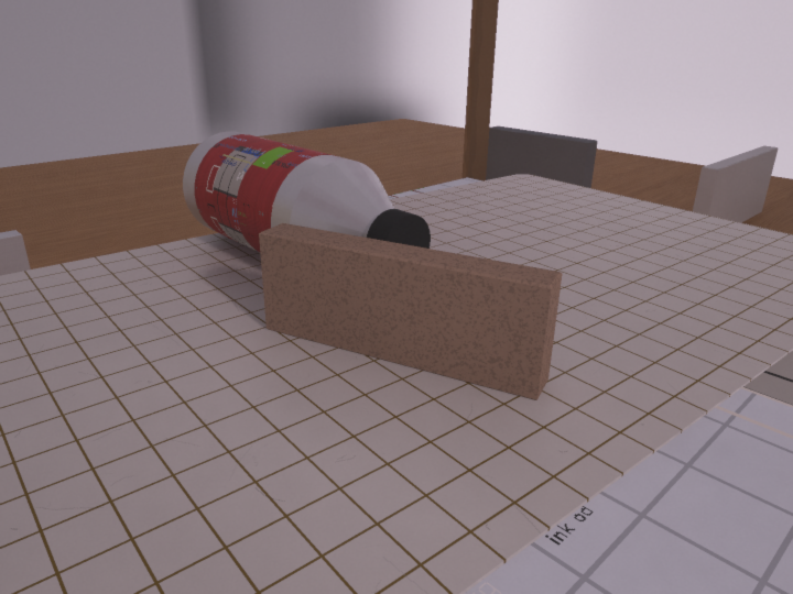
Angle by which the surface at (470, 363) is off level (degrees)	90
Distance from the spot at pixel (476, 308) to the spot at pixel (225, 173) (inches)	7
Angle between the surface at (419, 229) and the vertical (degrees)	0
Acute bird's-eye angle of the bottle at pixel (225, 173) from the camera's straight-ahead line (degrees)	43
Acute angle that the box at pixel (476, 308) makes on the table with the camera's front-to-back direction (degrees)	64
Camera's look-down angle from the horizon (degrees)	24
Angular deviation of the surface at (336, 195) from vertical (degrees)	45
